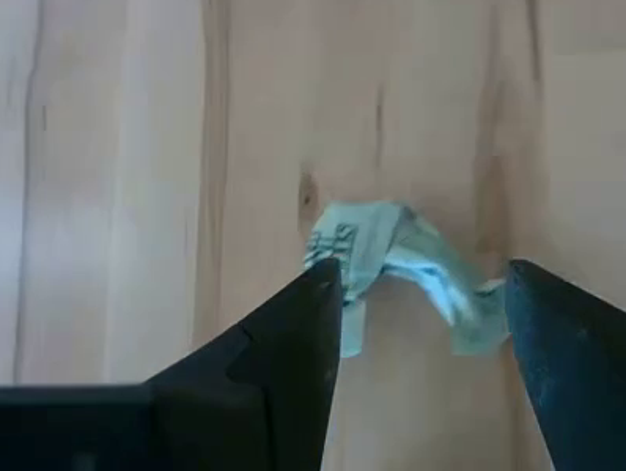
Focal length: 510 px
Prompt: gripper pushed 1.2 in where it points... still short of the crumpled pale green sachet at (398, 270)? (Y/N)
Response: Y.

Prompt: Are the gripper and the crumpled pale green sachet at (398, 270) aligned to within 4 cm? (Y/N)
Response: Y.

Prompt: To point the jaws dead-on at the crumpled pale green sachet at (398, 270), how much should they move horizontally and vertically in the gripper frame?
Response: 0.2 in left, then 1.0 in down.

